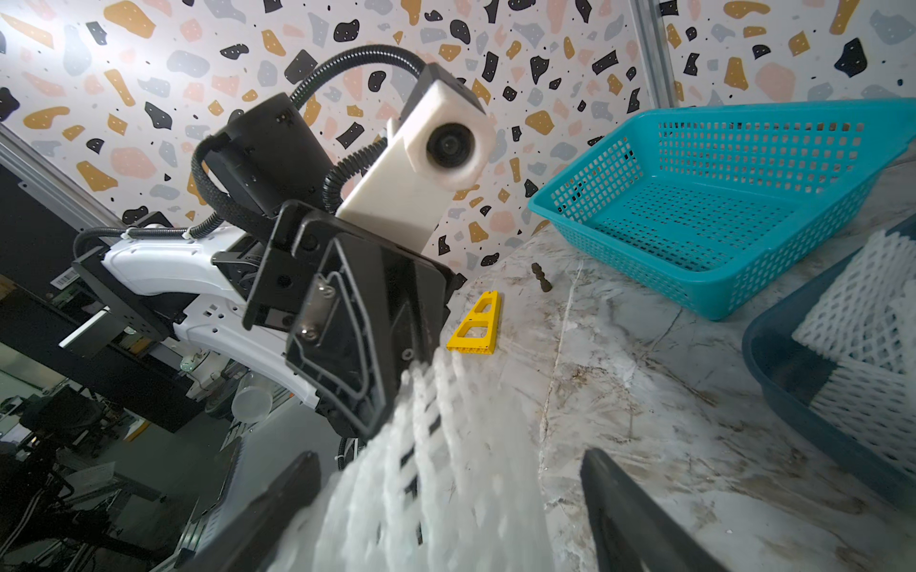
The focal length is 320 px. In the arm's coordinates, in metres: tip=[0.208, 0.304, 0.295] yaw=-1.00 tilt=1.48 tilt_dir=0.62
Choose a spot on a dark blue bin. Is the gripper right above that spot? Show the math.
Dark blue bin: at (793, 377)
Going straight down, the gripper lands at: (453, 466)
Error right in the picture ~ 0.196 m
Error up in the picture ~ 0.145 m
Picture right, in the arm's axes = (cos(yaw), sin(yaw)) = (cos(-1.00), sin(-1.00)) = (0.540, -0.841)
Picture up, in the arm's axes = (-sin(yaw), cos(yaw)) = (0.841, 0.540)
Move = error right * picture right + error up * picture up = 0.196 * (0.540, -0.841) + 0.145 * (0.841, 0.540) = (0.228, -0.087) m
Target = tip + move = (0.208, 0.304) + (0.228, -0.087) = (0.436, 0.217) m
Distance to move = sqrt(0.228**2 + (-0.087)**2) = 0.244 m
Lined up (within 0.02 m)? 0.244 >= 0.02, so no
